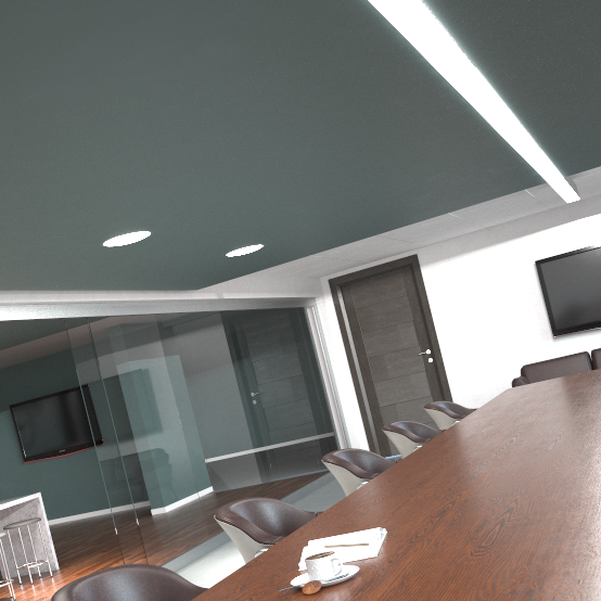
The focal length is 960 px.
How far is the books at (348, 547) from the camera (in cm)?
228.9
